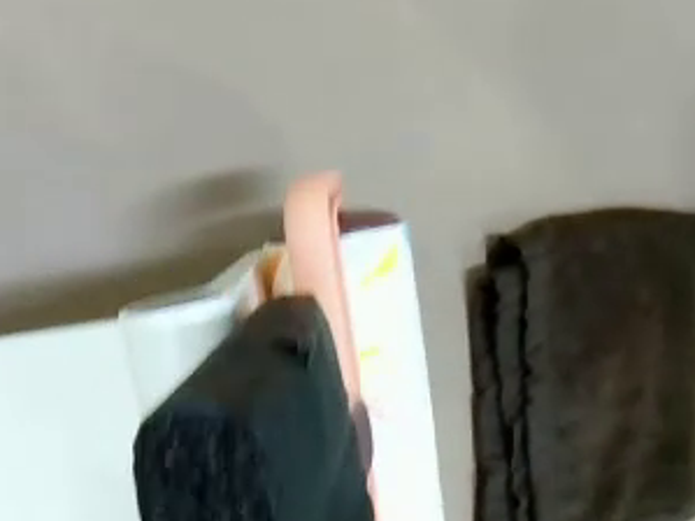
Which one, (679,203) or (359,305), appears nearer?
(359,305)

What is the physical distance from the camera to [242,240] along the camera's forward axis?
0.279m

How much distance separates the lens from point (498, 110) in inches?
13.84

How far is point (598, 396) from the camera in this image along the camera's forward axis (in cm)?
37.4

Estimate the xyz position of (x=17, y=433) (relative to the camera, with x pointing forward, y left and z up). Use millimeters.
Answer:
(198, 83, -43)

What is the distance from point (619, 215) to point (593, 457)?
4.42 inches

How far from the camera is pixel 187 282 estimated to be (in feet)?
0.875

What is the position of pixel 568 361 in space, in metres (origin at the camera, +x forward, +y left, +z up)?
(0.361, -0.097, -0.042)

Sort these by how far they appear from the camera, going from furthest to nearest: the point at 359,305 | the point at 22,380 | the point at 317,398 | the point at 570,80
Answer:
1. the point at 570,80
2. the point at 359,305
3. the point at 22,380
4. the point at 317,398

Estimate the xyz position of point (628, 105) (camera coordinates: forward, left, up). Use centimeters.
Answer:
(40.7, -14.2, 7.9)

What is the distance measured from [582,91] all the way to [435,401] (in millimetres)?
164

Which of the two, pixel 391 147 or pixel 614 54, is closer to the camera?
pixel 391 147

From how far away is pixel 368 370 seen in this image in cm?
23.8

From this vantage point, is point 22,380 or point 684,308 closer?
point 22,380

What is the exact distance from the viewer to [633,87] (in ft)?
1.345

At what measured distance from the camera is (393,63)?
319 mm

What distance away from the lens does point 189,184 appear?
268 mm

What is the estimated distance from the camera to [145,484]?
112 millimetres

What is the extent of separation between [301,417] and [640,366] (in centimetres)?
29.9

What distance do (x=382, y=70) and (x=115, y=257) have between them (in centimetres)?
12.7

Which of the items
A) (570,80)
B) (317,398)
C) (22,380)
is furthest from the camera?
(570,80)
